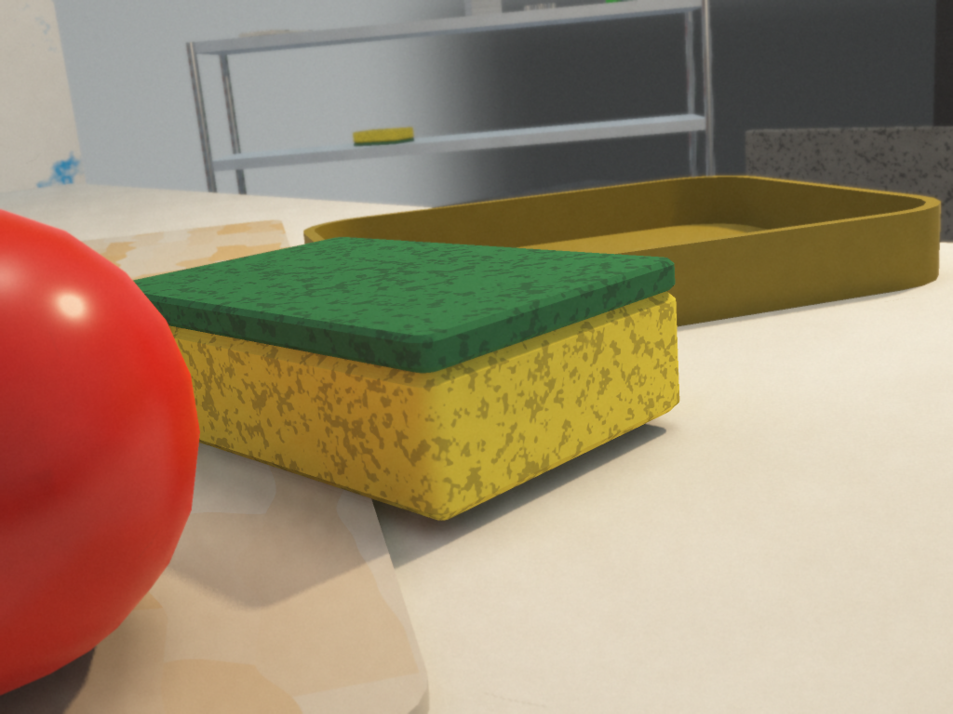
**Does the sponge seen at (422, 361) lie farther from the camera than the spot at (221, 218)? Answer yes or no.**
No.

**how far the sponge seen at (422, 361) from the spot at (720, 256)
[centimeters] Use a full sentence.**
The actual distance between the sponge seen at (422, 361) and the spot at (720, 256) is close to 15.1 centimetres.

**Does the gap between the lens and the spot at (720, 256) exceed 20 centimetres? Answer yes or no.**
Yes.

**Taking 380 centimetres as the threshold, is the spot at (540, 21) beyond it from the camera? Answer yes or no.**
No.

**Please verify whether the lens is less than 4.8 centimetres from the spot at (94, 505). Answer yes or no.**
No.

